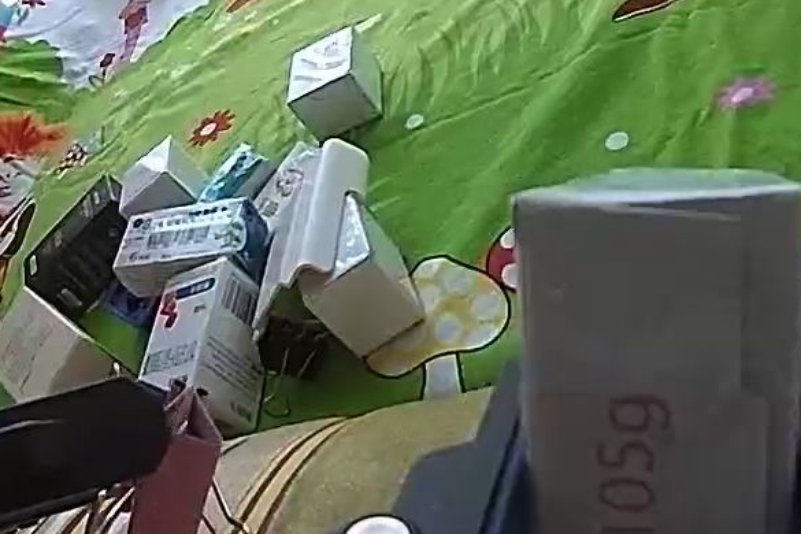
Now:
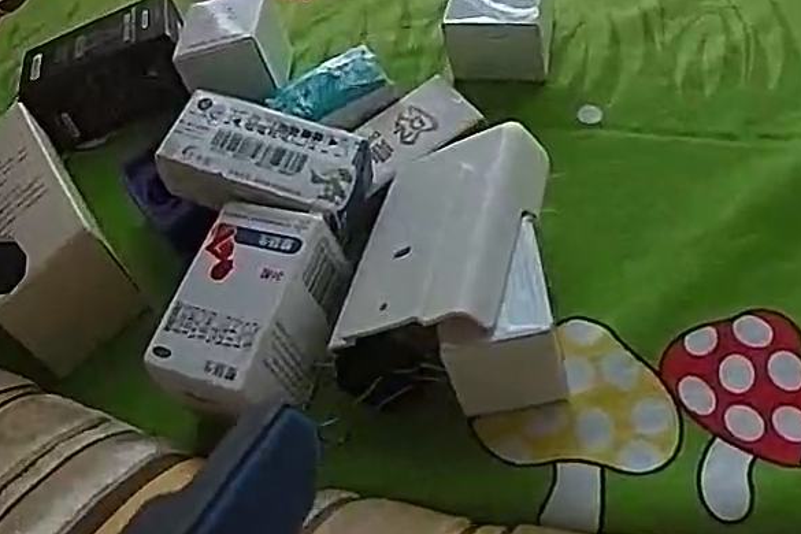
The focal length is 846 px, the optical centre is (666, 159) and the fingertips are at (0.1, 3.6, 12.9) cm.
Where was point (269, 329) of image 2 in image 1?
[204, 342]
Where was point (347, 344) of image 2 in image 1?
[260, 335]
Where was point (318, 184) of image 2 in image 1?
[219, 239]
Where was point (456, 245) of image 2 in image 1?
[299, 227]
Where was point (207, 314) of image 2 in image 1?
[165, 352]
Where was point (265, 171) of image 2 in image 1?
[184, 246]
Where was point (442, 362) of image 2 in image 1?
[314, 313]
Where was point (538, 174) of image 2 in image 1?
[359, 166]
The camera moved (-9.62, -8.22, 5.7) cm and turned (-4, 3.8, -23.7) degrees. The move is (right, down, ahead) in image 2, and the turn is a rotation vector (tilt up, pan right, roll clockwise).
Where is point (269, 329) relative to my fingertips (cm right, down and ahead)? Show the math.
In image 1: (204, 342)
Lens distortion: too large to triangulate
Depth by eye ≈ 22.9 cm
Right of the camera ≈ -11.9 cm
Down from the camera ≈ 5.1 cm
From the fingertips = (right, down, depth) - fingertips = (-11.9, 5.1, 22.9) - (0.1, 3.6, 12.9) = (-12.0, 1.5, 10.0) cm
Between the fingers? no
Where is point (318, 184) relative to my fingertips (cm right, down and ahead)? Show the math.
In image 1: (219, 239)
Lens distortion: too large to triangulate
Depth by eye ≈ 26.3 cm
Right of the camera ≈ -11.5 cm
Down from the camera ≈ 0.8 cm
From the fingertips = (right, down, depth) - fingertips = (-11.5, 0.8, 26.3) - (0.1, 3.6, 12.9) = (-11.6, -2.8, 13.4) cm
Between the fingers? no
